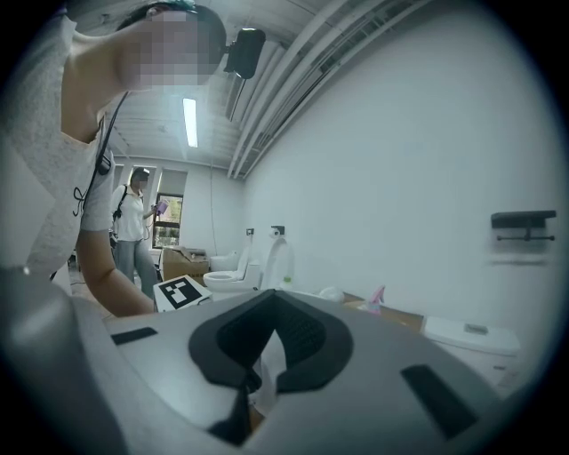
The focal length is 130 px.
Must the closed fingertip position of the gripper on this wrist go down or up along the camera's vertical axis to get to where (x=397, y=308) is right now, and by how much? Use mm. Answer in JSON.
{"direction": "down", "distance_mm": 361}

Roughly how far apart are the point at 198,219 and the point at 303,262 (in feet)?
10.09

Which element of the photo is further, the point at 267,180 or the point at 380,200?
the point at 267,180

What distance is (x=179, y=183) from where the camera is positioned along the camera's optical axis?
2.94m

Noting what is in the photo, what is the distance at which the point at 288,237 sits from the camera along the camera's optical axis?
1.49 meters

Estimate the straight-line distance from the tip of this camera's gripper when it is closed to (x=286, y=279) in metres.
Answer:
0.45

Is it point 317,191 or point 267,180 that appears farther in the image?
point 267,180

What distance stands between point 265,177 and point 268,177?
0.13 meters

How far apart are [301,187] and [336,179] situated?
44.0 centimetres

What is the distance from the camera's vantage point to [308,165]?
1248 mm

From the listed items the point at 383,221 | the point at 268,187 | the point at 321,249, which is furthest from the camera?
the point at 268,187

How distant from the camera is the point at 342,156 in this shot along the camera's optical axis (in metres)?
0.90

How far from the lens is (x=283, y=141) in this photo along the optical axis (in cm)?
177.1

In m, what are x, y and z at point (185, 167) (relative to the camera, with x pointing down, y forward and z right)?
(-1.578, 2.960, -2.657)

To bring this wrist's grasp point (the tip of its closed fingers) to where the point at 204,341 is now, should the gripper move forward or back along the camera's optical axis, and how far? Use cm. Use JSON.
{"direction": "back", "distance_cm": 5.4}

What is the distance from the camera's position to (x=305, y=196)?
50.24 inches

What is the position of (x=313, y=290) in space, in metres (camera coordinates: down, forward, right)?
(0.549, 1.073, 0.249)

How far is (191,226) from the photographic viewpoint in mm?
3017

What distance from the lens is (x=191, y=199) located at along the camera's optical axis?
3.04 meters

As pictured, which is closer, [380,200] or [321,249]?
[380,200]

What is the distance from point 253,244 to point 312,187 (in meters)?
1.75

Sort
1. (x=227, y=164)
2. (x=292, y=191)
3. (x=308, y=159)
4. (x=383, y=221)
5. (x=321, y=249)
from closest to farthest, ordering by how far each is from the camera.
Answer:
(x=383, y=221)
(x=321, y=249)
(x=308, y=159)
(x=292, y=191)
(x=227, y=164)

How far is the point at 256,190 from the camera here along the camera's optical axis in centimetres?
264.9

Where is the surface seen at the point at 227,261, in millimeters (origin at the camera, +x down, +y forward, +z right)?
(703, 2489, -1128)

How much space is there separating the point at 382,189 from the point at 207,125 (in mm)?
2871

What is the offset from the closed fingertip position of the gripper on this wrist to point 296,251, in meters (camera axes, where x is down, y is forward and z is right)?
(0.210, 1.238, 0.131)

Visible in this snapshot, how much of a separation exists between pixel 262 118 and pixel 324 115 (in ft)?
3.06
